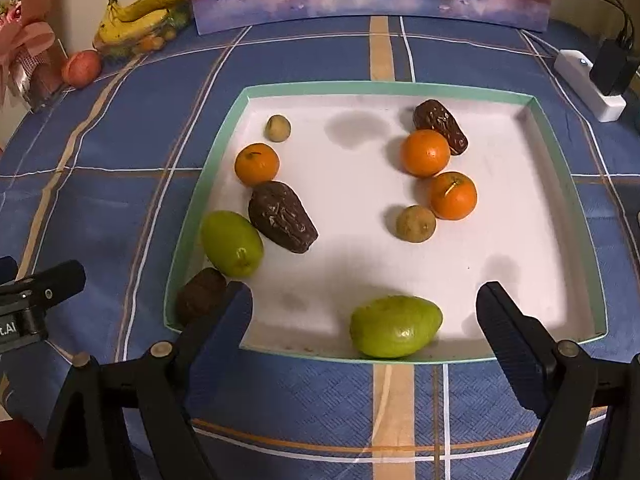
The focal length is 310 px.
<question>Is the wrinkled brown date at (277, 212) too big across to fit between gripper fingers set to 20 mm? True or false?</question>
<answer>True</answer>
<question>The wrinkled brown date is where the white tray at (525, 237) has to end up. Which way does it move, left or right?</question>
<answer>Left</answer>
